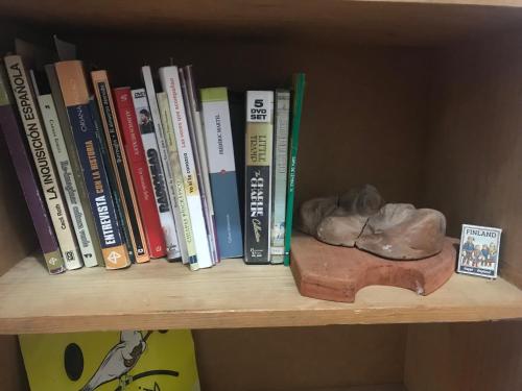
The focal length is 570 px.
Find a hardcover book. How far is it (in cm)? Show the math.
Position in the image: (43, 162)
Edge pixels: (12, 55), (74, 268)
Size in the image = √((74 − 12)² + (268 − 55)²) = 222 px
Actual size ≈ 23.9 cm
Depth = focal length × actual size / size in the image = 570 × 23.9 / 222 = 61.4 cm
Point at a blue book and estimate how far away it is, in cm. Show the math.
Position in the image: (222, 171)
Edge pixels: (214, 88), (231, 257)
Size in the image = √((231 − 214)² + (257 − 88)²) = 170 px
Actual size ≈ 18.9 cm
Depth = focal length × actual size / size in the image = 570 × 18.9 / 170 = 63.4 cm
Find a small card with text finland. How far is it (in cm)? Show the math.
Position in the image: (479, 250)
Edge pixels: (478, 275), (480, 226)
Size in the image = √((480 − 478)² + (275 − 226)²) = 49 px
Actual size ≈ 5.4 cm
Depth = focal length × actual size / size in the image = 570 × 5.4 / 49 = 62.8 cm
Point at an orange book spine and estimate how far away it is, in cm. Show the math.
Position in the image: (120, 165)
Edge pixels: (97, 71), (143, 261)
Size in the image = √((143 − 97)² + (261 − 71)²) = 195 px
Actual size ≈ 21.4 cm
Depth = focal length × actual size / size in the image = 570 × 21.4 / 195 = 62.6 cm
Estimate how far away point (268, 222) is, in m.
0.65
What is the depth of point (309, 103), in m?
0.78
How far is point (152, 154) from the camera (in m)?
0.63
